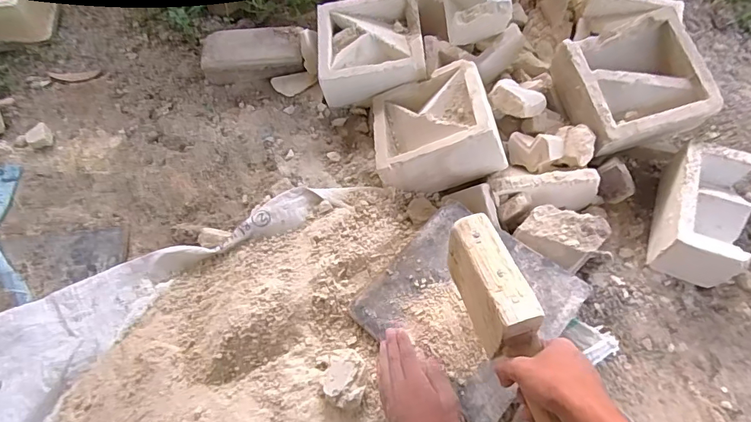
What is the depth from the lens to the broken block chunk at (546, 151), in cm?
77.1
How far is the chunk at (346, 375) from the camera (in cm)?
59.0
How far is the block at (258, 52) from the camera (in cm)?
94.5
